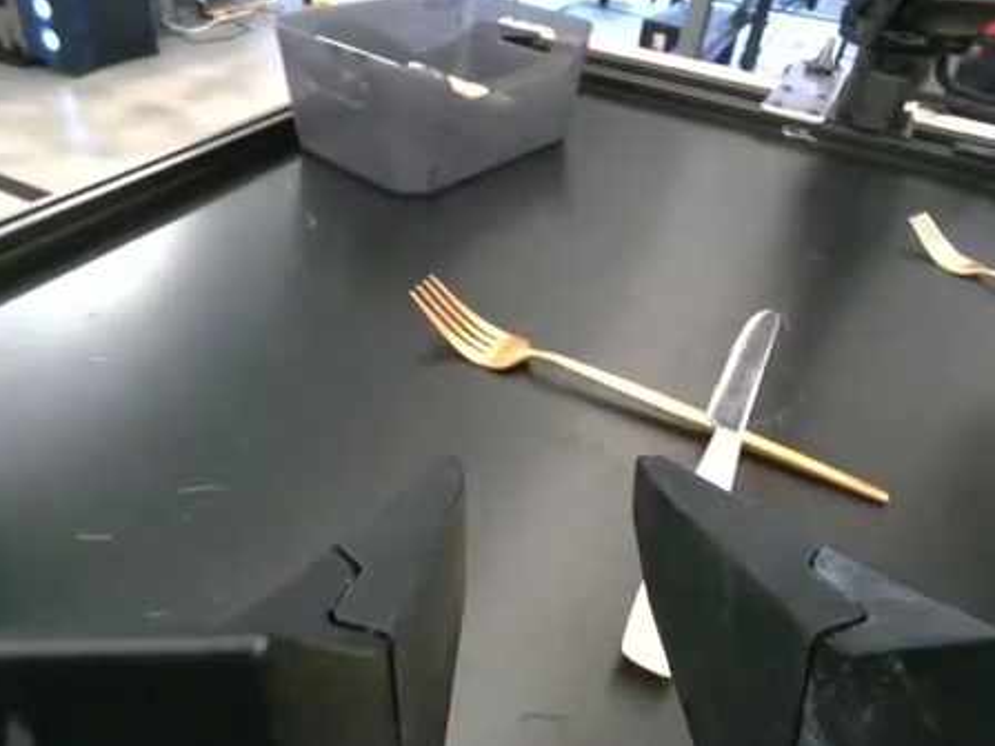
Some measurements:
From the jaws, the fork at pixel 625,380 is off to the right as seen in the photo.
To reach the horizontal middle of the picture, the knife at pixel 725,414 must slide left.
